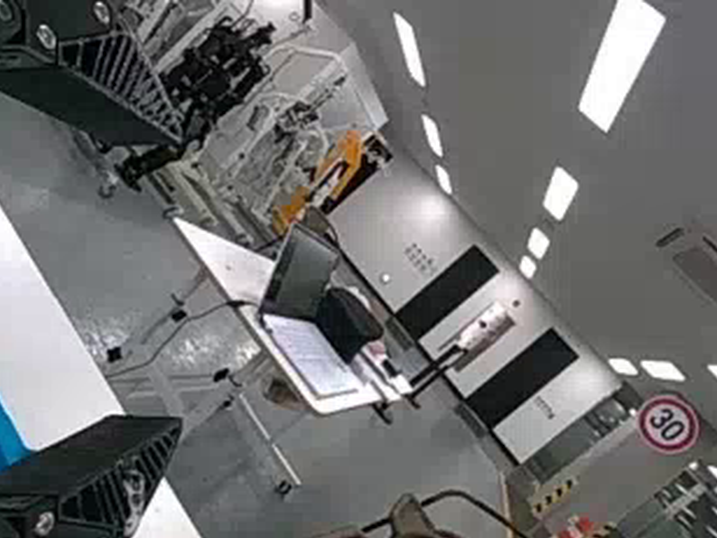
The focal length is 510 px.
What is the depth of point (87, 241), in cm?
239.4
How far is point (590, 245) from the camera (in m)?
5.525
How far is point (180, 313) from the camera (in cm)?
128.0
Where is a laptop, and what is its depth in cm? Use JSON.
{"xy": [310, 257], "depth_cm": 132.0}
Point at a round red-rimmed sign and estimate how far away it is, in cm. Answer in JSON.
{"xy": [666, 418], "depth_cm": 418.0}
